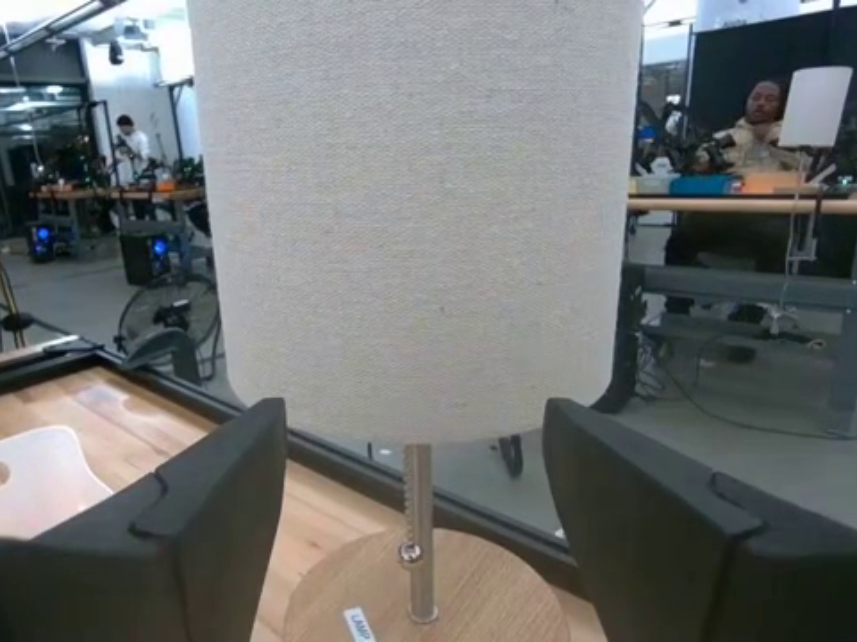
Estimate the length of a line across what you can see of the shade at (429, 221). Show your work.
Real size ~ 13.5 cm
Edge pixels: (213, 221), (624, 221)
Size in pixels = 624 - 213 = 411 px
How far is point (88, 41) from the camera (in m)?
4.63
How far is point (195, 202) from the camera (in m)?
4.15
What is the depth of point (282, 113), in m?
0.18
